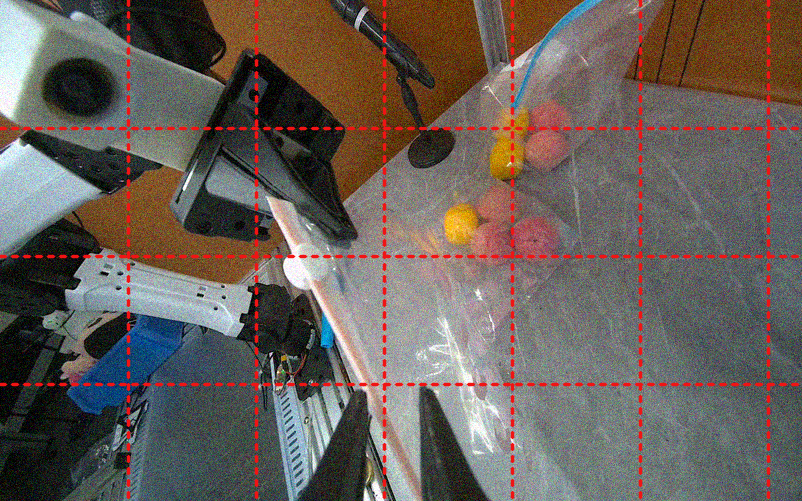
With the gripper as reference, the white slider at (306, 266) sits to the left.
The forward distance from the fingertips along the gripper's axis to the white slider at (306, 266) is 0.036 meters.
